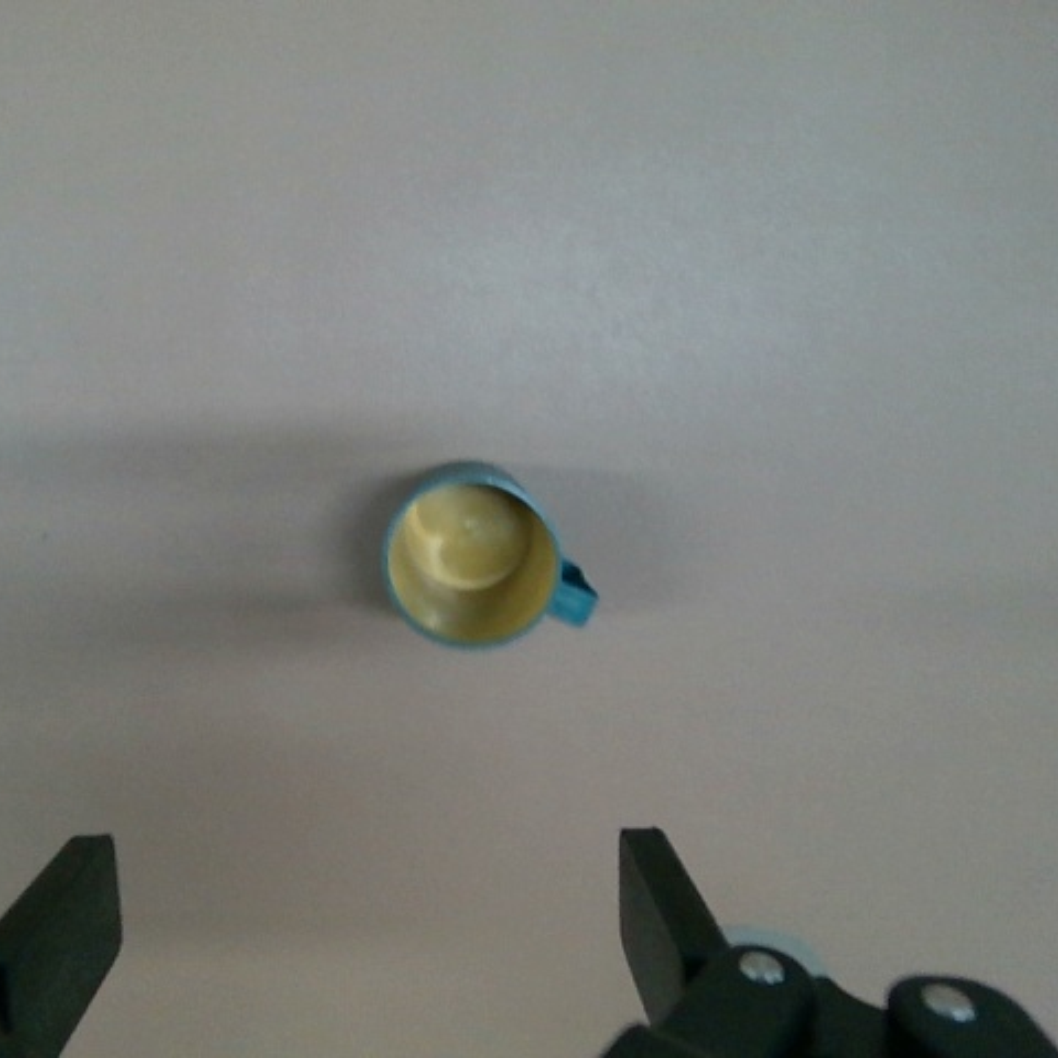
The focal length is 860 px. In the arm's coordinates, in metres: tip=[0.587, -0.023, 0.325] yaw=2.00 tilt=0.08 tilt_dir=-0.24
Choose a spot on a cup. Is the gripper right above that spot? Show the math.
Cup: at (474, 563)
Going straight down, the gripper lands at: (433, 533)
Gap right in the image ~ 0.023 m
Gap up in the image ~ -0.018 m
Image right, in the arm's axes = (cos(yaw), sin(yaw)) = (cos(2.00), sin(2.00)) = (-0.416, 0.909)
Image up, in the arm's axes = (-sin(yaw), cos(yaw)) = (-0.909, -0.416)
Move = gap right * image right + gap up * image up = 0.023 * (-0.416, 0.909) + (-0.018) * (-0.909, -0.416) = (0.007, 0.028) m
Goal = tip + move = (0.587, -0.023) + (0.007, 0.028) = (0.594, 0.005) m
Distance to move = sqrt(0.007**2 + 0.028**2) = 0.029 m
Lined up (within 0.02 m)? 0.029 >= 0.02, so no
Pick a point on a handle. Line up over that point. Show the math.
Handle: at (571, 605)
Going straight down, the gripper lands at: (433, 533)
Gap right in the image ~ 0.075 m
Gap up in the image ~ -0.035 m
Image right, in the arm's axes = (cos(yaw), sin(yaw)) = (cos(2.00), sin(2.00)) = (-0.416, 0.909)
Image up, in the arm's axes = (-sin(yaw), cos(yaw)) = (-0.909, -0.416)
Move = gap right * image right + gap up * image up = 0.075 * (-0.416, 0.909) + (-0.035) * (-0.909, -0.416) = (0.001, 0.083) m
Goal = tip + move = (0.587, -0.023) + (0.001, 0.083) = (0.588, 0.060) m
Distance to move = sqrt(0.001**2 + 0.083**2) = 0.083 m
Lined up to begin with (within 0.02 m)? 0.083 >= 0.02, so no
